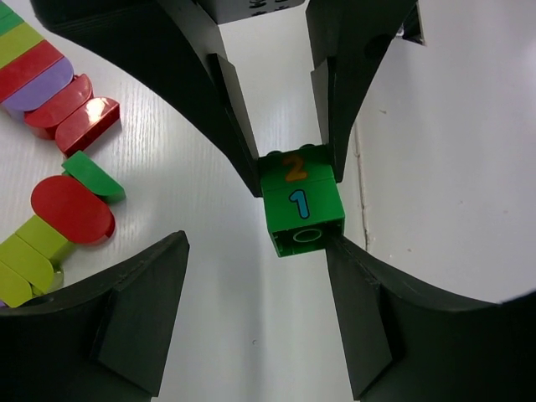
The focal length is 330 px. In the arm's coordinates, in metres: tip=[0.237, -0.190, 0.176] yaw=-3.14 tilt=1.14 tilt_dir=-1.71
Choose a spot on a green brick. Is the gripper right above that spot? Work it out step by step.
Green brick: at (293, 229)
Going straight down, the gripper lands at: (256, 242)
Error right in the picture ≈ 0.012 m
Error up in the picture ≈ 0.004 m
Picture right, in the arm's axes = (cos(yaw), sin(yaw)) = (cos(-3.14), sin(-3.14)) = (-1.000, -0.002)
Picture up, in the arm's axes = (-sin(yaw), cos(yaw)) = (0.002, -1.000)
Move = error right × picture right + error up × picture up = 0.012 × (-1.000, -0.002) + 0.004 × (0.002, -1.000) = (-0.012, -0.004) m
Target = tip + move = (0.237, -0.190) + (-0.012, -0.004) = (0.225, -0.194) m
Length of the move = √((-0.012)² + (-0.004)²) = 0.013 m
Lined up (within 0.02 m)? 0.013 < 0.02, so yes
